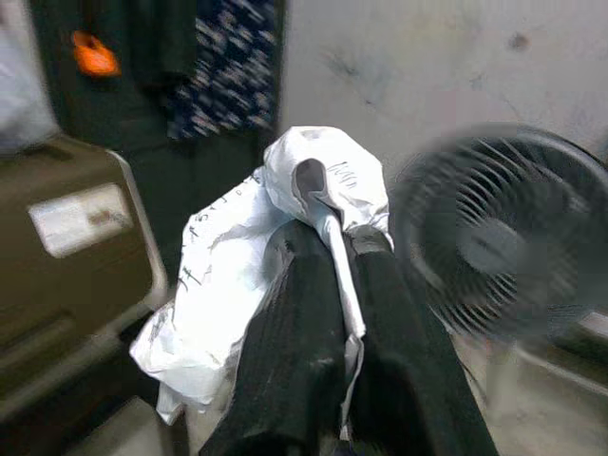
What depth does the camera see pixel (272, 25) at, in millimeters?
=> That's 1143 mm.
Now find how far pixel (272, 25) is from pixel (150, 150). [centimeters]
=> That's roughly 51.7 cm.
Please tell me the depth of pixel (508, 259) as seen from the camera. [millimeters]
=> I'd say 432 mm.
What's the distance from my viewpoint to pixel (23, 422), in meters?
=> 0.435 m from the camera.
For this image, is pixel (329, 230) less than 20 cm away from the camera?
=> Yes
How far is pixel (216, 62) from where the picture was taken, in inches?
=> Looks like 41.4 in.
